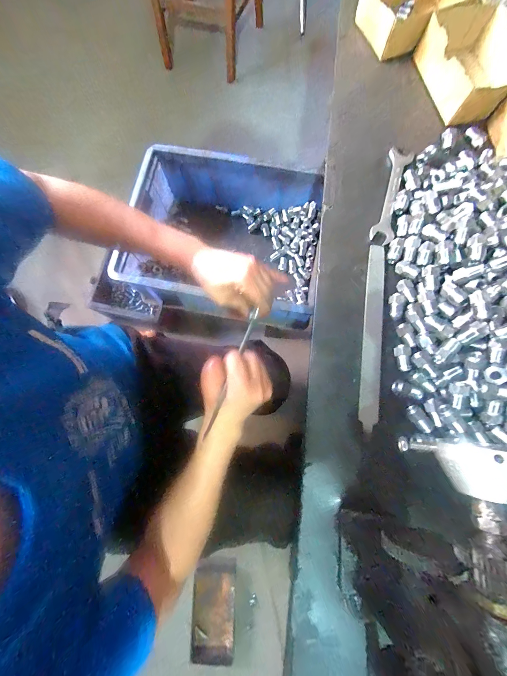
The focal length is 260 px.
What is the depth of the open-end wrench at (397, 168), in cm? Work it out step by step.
Edge pixels: (401, 152), (378, 245)
Physical size parallel to the image plane ≈ 14.7 cm
Size in pixels = √((401 - 378)² + (245 - 152)²) = 96 px
Distance = focal length × physical size / size in pixels = 260 × 14.7 / 96 = 39.8 cm
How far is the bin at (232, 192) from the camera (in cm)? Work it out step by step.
Edge pixels: (108, 260), (312, 301)
Physical size parallel to the image plane ≈ 44.9 cm
Size in pixels = √((312 - 108)² + (301 - 260)²) = 208 px
Distance = focal length × physical size / size in pixels = 260 × 44.9 / 208 = 56.1 cm
